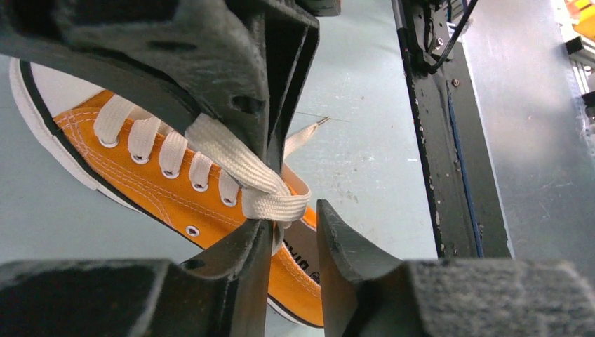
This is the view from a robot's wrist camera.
Relative to the hand, does the shoe fall on the left or right?

left

How far does the camera sit from the shoe? Give it in mm. No need to be exact. Just the number.

158

